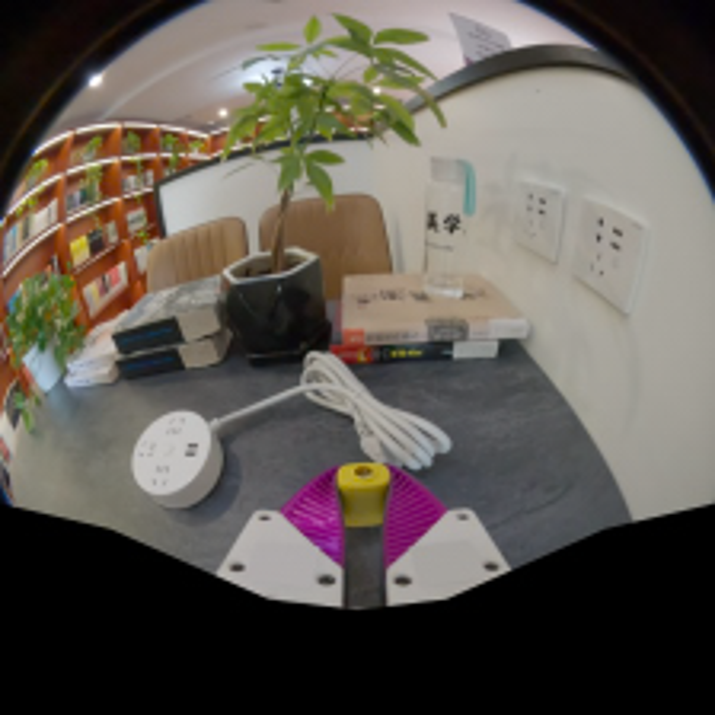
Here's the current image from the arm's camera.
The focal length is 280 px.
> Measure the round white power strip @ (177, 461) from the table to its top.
3.0 centimeters.
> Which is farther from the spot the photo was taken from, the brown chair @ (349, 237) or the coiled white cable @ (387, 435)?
The brown chair.
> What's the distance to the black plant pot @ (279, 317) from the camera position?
30.5 centimeters.
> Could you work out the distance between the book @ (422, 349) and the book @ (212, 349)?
27.1 centimeters.
